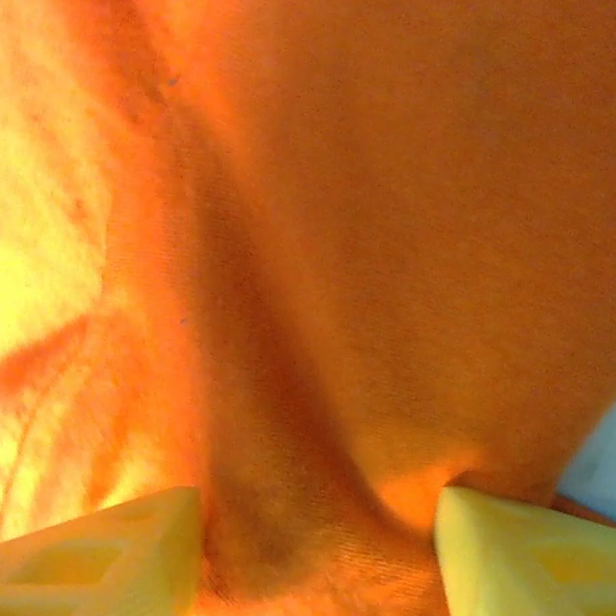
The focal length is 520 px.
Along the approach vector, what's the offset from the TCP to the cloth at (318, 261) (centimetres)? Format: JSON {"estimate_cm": 1.1}
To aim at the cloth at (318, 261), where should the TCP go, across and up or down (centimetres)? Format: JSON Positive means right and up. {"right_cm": -0.1, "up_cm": 4.3}
